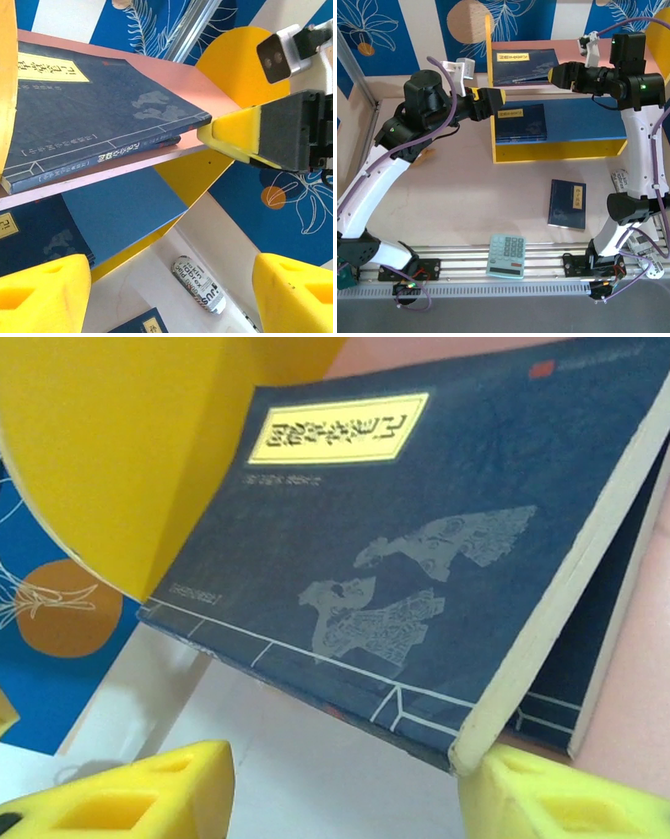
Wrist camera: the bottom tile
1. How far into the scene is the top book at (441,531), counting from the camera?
11.9 centimeters
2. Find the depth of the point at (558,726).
10.8 centimeters
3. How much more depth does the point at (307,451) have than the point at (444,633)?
8.4 centimeters
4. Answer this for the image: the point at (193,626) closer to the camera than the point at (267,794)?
yes
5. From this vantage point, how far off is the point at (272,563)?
16.0 centimeters
